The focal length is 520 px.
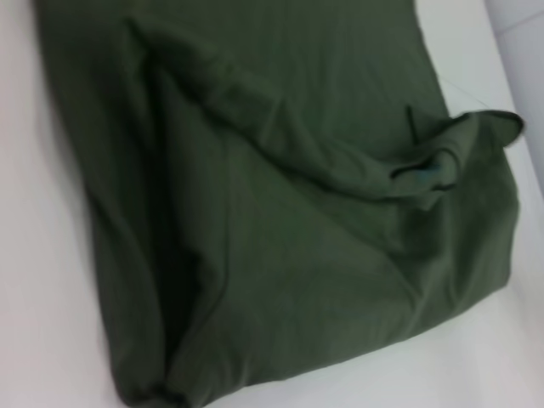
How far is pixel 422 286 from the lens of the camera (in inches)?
16.66

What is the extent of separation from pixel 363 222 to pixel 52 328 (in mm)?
256

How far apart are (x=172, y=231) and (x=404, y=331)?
21.9 centimetres

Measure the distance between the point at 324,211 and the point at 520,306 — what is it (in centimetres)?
38.2

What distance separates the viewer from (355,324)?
1.151ft

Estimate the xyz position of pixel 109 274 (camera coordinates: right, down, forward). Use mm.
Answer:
(-70, 30, 232)

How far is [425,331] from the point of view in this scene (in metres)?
0.436

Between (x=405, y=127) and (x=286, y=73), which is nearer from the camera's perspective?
(x=286, y=73)

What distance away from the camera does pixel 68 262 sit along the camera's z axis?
0.226 m

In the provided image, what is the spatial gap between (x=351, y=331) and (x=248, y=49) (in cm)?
20.7

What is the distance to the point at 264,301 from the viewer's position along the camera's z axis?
29.3 cm

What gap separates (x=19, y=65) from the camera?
23.6 centimetres

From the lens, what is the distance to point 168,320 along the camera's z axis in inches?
9.70

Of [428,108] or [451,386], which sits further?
[428,108]

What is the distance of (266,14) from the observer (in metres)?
0.394

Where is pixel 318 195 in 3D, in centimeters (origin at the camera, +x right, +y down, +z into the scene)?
(3.8, -0.9, 37.2)

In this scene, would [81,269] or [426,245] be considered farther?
[426,245]
